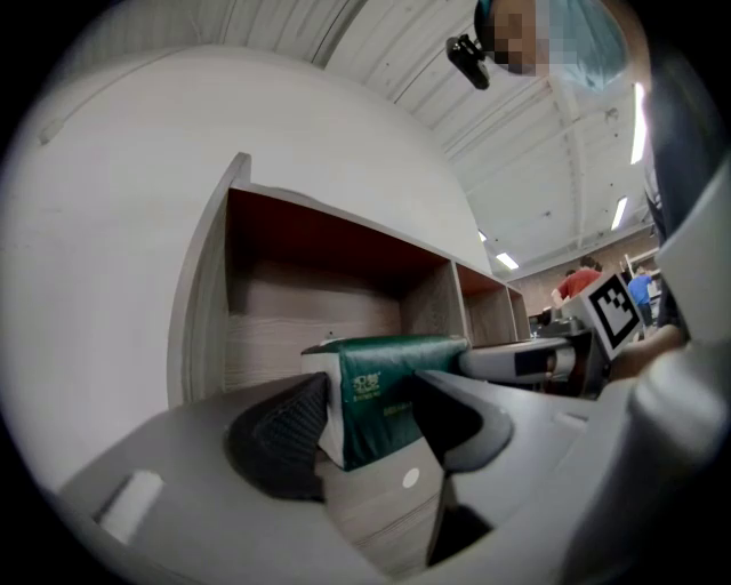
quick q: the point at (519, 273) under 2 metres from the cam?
no
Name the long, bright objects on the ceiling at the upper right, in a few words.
Ceiling light fixtures
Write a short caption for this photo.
Gripper holding a package by a shelf
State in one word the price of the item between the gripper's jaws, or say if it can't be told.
Unknown
